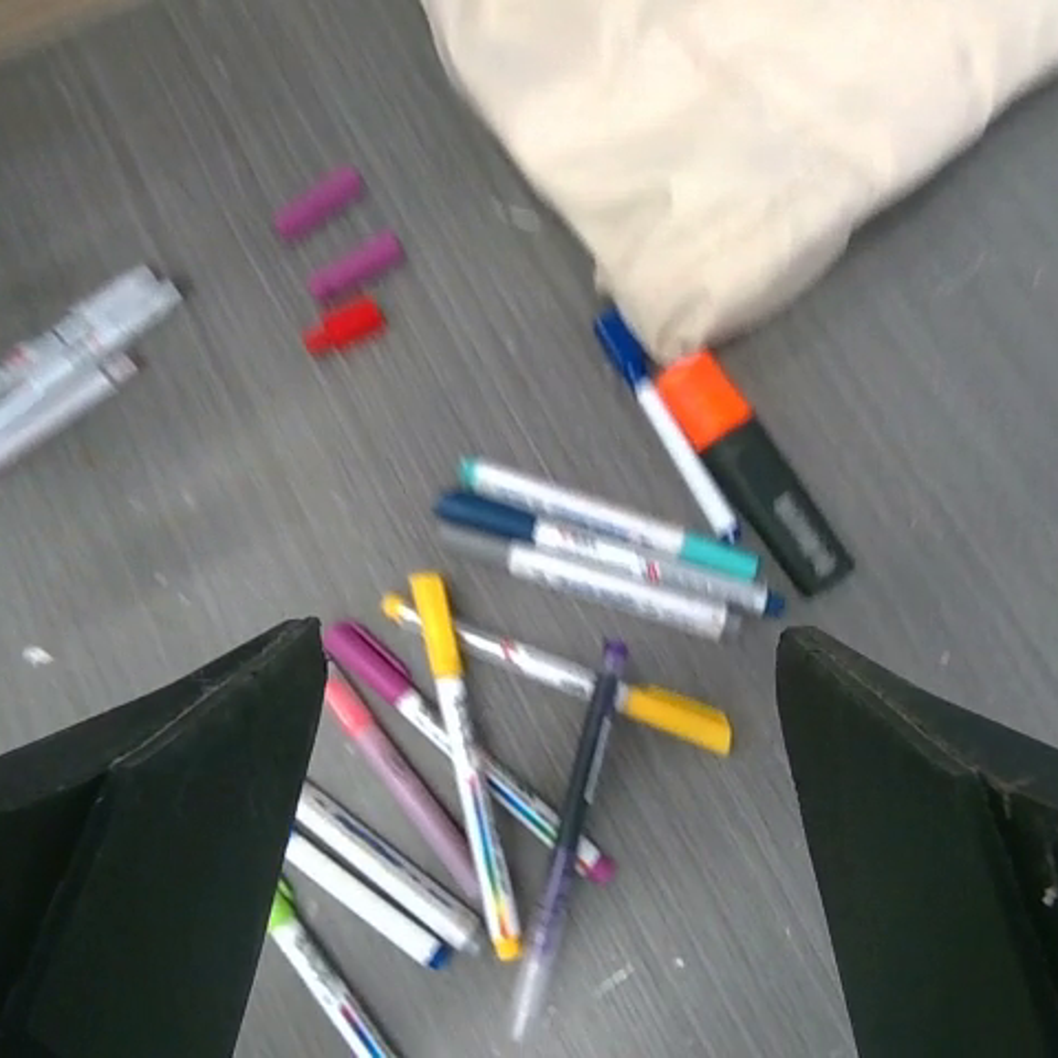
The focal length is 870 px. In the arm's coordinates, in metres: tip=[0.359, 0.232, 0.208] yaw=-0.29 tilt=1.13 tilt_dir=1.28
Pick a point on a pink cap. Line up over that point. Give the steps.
Pink cap: pixel (378, 254)
Where the gripper would land: (547, 711)
Gap right in the image ~ -0.073 m
Gap up in the image ~ 0.187 m
Image right, in the arm's axes = (cos(yaw), sin(yaw)) = (cos(-0.29), sin(-0.29)) = (0.958, -0.286)
Image up, in the arm's axes = (-sin(yaw), cos(yaw)) = (0.286, 0.958)
Move = gap right * image right + gap up * image up = -0.073 * (0.958, -0.286) + 0.187 * (0.286, 0.958) = (-0.016, 0.200) m
New position = tip + move = (0.359, 0.232) + (-0.016, 0.200) = (0.343, 0.432) m
Distance to move = sqrt((-0.016)**2 + 0.200**2) = 0.201 m
Already lined up (within 0.02 m)? 0.201 >= 0.02, so no
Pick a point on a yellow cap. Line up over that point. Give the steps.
Yellow cap: pixel (666, 710)
Where the gripper would land: (547, 711)
Gap right in the image ~ 0.045 m
Gap up in the image ~ 0.000 m
Image right, in the arm's axes = (cos(yaw), sin(yaw)) = (cos(-0.29), sin(-0.29)) = (0.958, -0.286)
Image up, in the arm's axes = (-sin(yaw), cos(yaw)) = (0.286, 0.958)
Move = gap right * image right + gap up * image up = 0.045 * (0.958, -0.286) + 0.000 * (0.286, 0.958) = (0.043, -0.013) m
New position = tip + move = (0.359, 0.232) + (0.043, -0.013) = (0.402, 0.219) m
Distance to move = sqrt(0.043**2 + (-0.013)**2) = 0.045 m
Already lined up (within 0.02 m)? 0.045 >= 0.02, so no
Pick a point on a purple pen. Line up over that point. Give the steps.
Purple pen: pixel (426, 814)
Where the gripper would land: (547, 711)
Gap right in the image ~ -0.044 m
Gap up in the image ~ -0.038 m
Image right, in the arm's axes = (cos(yaw), sin(yaw)) = (cos(-0.29), sin(-0.29)) = (0.958, -0.286)
Image up, in the arm's axes = (-sin(yaw), cos(yaw)) = (0.286, 0.958)
Move = gap right * image right + gap up * image up = -0.044 * (0.958, -0.286) + (-0.038) * (0.286, 0.958) = (-0.053, -0.024) m
New position = tip + move = (0.359, 0.232) + (-0.053, -0.024) = (0.306, 0.208) m
Distance to move = sqrt((-0.053)**2 + (-0.024)**2) = 0.058 m
Already lined up (within 0.02 m)? 0.058 >= 0.02, so no
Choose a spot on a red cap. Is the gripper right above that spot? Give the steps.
Red cap: pixel (353, 320)
Where the gripper would land: (547, 711)
Gap right in the image ~ -0.081 m
Gap up in the image ~ 0.159 m
Image right, in the arm's axes = (cos(yaw), sin(yaw)) = (cos(-0.29), sin(-0.29)) = (0.958, -0.286)
Image up, in the arm's axes = (-sin(yaw), cos(yaw)) = (0.286, 0.958)
Move = gap right * image right + gap up * image up = -0.081 * (0.958, -0.286) + 0.159 * (0.286, 0.958) = (-0.032, 0.175) m
New position = tip + move = (0.359, 0.232) + (-0.032, 0.175) = (0.327, 0.407) m
Distance to move = sqrt((-0.032)**2 + 0.175**2) = 0.178 m
Lined up (within 0.02 m)? 0.178 >= 0.02, so no
